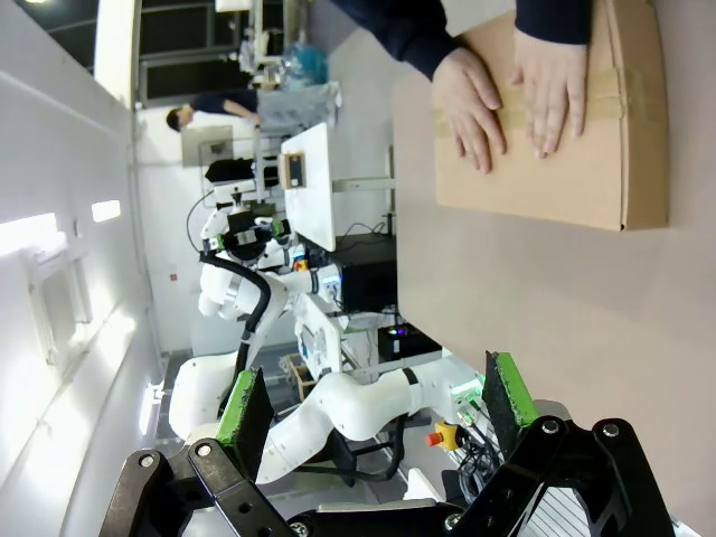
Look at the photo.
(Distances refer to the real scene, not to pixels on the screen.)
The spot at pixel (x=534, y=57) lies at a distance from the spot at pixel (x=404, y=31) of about 200mm.
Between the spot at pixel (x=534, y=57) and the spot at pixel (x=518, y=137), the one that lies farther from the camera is the spot at pixel (x=518, y=137).
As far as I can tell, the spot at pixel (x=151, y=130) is 4883mm from the camera.
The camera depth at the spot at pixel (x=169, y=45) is 4697mm.
